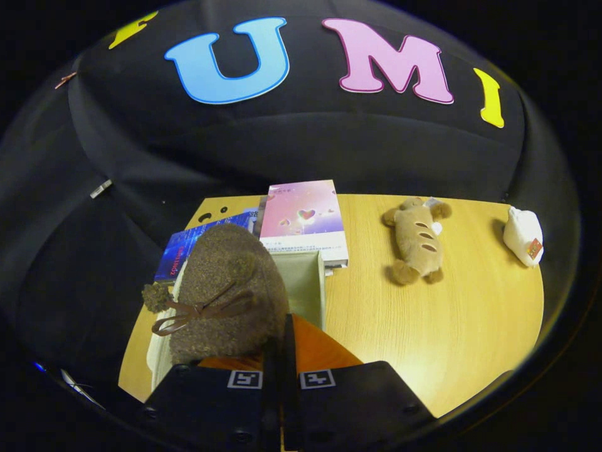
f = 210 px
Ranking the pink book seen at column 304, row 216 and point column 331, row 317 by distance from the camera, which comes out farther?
The pink book seen at column 304, row 216, by depth.

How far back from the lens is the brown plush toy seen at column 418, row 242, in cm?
I'd say 36.4 cm.

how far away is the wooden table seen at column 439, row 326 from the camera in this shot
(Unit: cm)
Looks like 28.2 cm.

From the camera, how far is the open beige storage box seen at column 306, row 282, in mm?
Somewhere near 294 mm.

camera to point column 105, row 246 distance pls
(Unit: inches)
21.4 in, roughly.

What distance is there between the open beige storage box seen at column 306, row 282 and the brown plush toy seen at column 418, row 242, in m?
Approximately 0.245 m.

